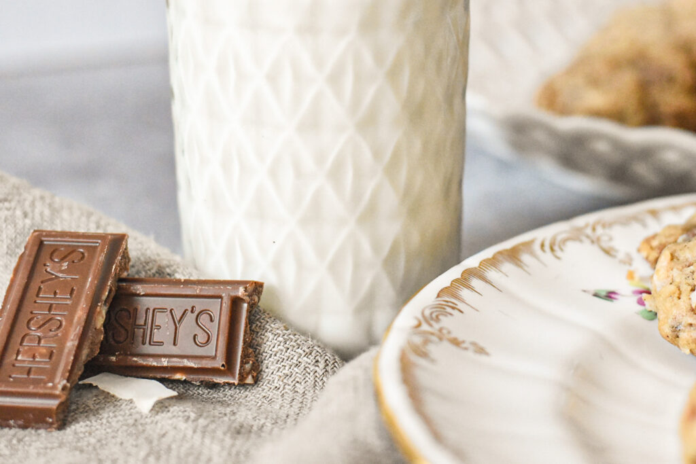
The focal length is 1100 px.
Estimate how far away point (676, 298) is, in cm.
23.4
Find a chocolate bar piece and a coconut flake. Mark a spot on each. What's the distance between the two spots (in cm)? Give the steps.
Chocolate bar piece: at (180, 329), depth ≈ 23.7 cm
Coconut flake: at (132, 388), depth ≈ 23.2 cm
Difference in the image plane ≈ 1.5 cm
Depth difference = 23.7 - 23.2 = 0.5 cm
Distance = √(difference in the image plane² + depth difference²) = √(1.5² + 0.5²) = 1.6 cm
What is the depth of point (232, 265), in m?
0.256
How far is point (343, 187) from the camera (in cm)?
24.1
